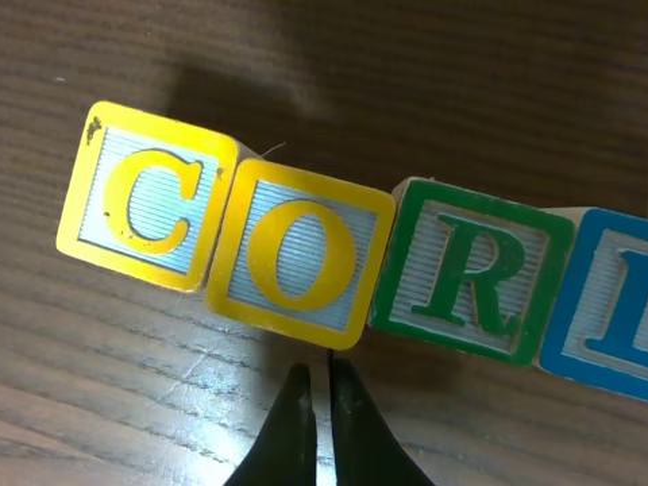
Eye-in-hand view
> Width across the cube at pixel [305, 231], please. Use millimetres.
Something like 29mm.
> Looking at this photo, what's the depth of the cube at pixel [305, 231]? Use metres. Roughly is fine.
Depth: 0.08m.
